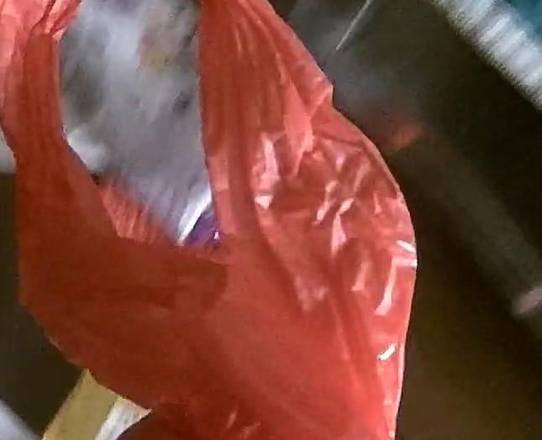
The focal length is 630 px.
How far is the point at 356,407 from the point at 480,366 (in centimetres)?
34.1

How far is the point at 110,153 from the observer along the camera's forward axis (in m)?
0.354

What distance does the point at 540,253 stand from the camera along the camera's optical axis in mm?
313

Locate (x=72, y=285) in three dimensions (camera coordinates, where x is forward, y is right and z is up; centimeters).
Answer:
(11.5, -3.8, -1.2)

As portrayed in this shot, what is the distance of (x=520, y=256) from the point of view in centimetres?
32.4

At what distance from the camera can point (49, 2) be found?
12.8cm

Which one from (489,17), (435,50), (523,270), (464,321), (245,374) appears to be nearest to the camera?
(245,374)

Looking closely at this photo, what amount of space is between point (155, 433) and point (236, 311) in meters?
0.034

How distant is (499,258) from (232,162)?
26.9cm

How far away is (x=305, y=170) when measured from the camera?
4.47 inches

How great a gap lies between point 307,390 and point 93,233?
0.050m

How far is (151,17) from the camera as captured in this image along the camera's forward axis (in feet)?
1.126

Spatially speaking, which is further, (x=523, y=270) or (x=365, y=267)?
(x=523, y=270)

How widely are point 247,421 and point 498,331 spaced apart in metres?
0.359

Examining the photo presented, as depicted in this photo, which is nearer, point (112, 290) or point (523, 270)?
point (112, 290)

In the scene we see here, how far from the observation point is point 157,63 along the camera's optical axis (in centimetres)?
33.6

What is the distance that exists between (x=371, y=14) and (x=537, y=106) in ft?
0.299

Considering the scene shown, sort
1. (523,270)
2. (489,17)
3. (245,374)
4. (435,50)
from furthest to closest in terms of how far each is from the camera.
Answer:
(523,270)
(435,50)
(489,17)
(245,374)

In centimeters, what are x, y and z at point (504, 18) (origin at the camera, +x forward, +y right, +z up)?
(21.8, 8.9, 8.0)

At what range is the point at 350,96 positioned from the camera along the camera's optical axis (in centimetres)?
35.1

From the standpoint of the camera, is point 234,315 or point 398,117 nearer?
point 234,315

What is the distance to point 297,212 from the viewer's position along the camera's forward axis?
11.2 cm

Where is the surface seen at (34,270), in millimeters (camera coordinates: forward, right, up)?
(118, -47, -9)
